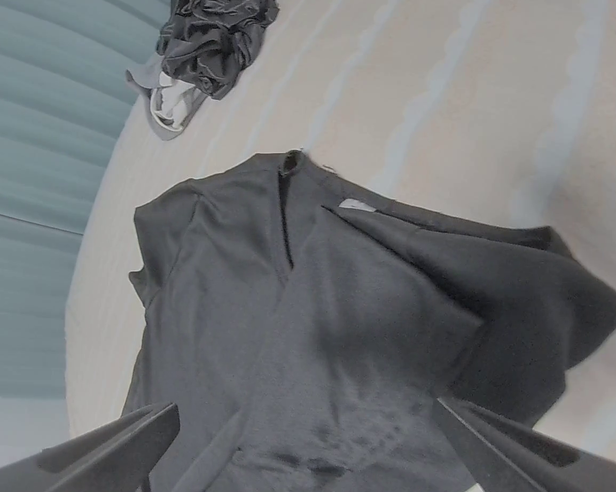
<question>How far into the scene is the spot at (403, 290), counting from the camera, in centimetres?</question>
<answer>Looks like 12 centimetres.</answer>
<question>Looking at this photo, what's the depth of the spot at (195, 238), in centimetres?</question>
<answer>That's 26 centimetres.</answer>
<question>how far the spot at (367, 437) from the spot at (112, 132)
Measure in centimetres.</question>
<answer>Looks like 169 centimetres.</answer>
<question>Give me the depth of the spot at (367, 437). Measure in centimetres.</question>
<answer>12 centimetres or so.</answer>
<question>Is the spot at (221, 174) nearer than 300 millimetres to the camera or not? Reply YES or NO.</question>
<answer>YES</answer>
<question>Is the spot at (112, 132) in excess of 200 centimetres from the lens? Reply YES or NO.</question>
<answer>NO</answer>
